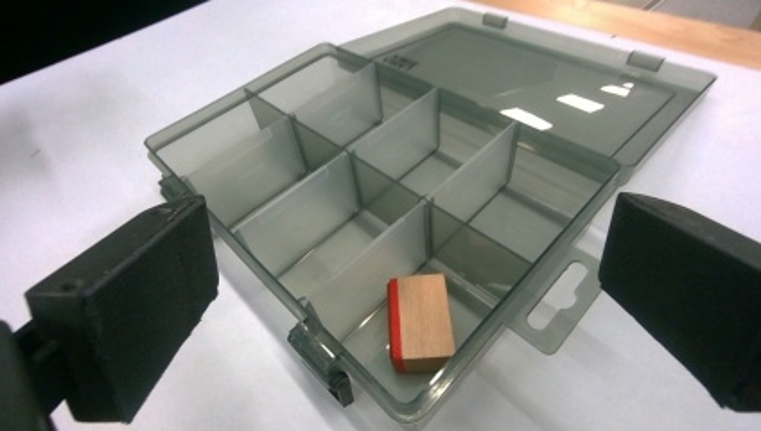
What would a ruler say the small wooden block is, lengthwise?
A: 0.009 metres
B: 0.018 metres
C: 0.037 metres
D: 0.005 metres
C

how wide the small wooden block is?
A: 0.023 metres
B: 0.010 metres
A

